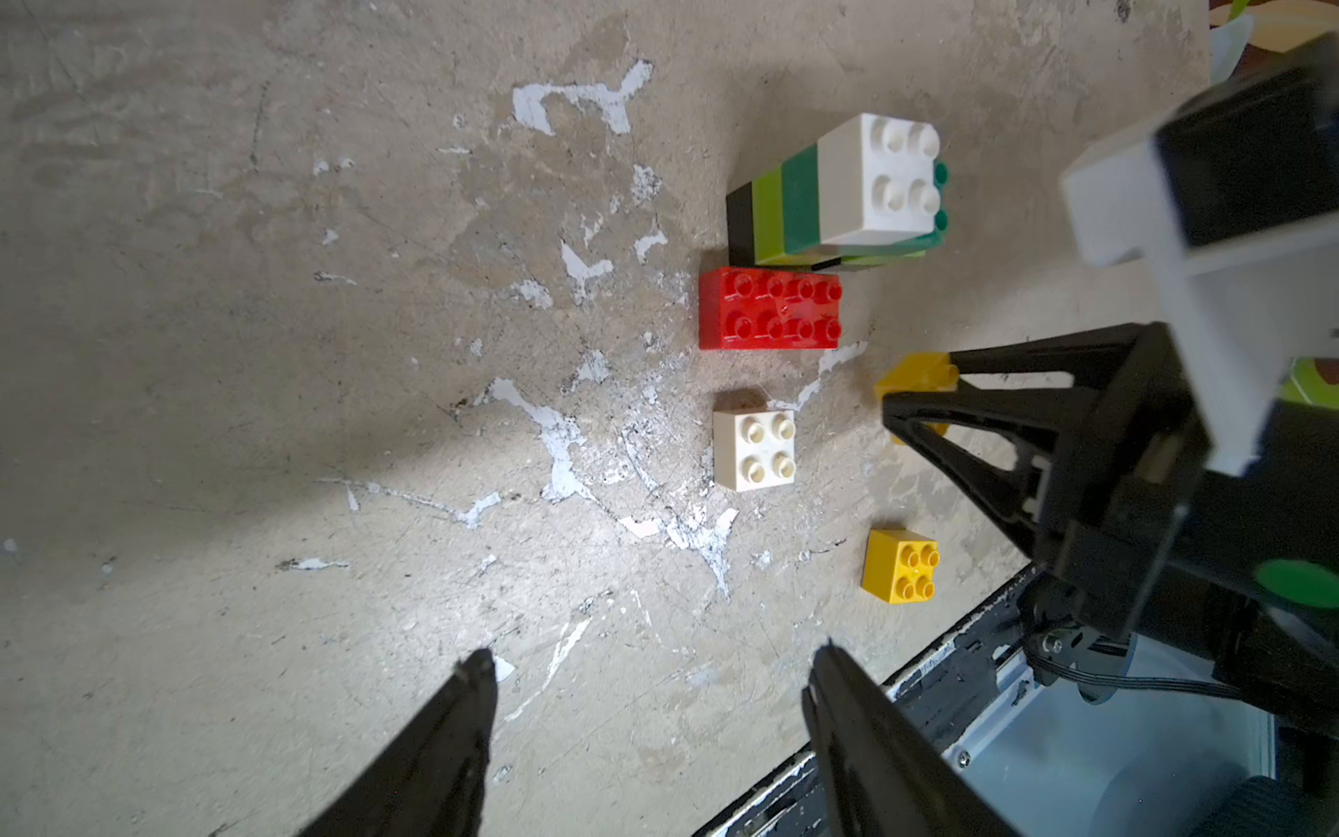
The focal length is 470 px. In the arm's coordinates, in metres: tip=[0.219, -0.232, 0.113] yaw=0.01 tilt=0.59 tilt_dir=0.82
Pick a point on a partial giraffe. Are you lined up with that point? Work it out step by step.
Partial giraffe: at (834, 196)
Spot straight below the gripper: (556, 530)
Gap right in the picture: about 0.078 m
Gap up in the picture: about 0.113 m
Picture right, in the arm's axes = (cos(yaw), sin(yaw)) = (cos(0.01), sin(0.01)) = (1.000, 0.010)
Picture up, in the arm's axes = (-sin(yaw), cos(yaw)) = (-0.010, 1.000)
Move = gap right * picture right + gap up * picture up = 0.078 * (1.000, 0.010) + 0.113 * (-0.010, 1.000) = (0.077, 0.114) m
Goal = tip + move = (0.219, -0.232) + (0.077, 0.114) = (0.296, -0.118) m
Length of the move = sqrt(0.077^2 + 0.114^2) = 0.138 m
Lined up (within 0.02 m)? 0.138 >= 0.02, so no
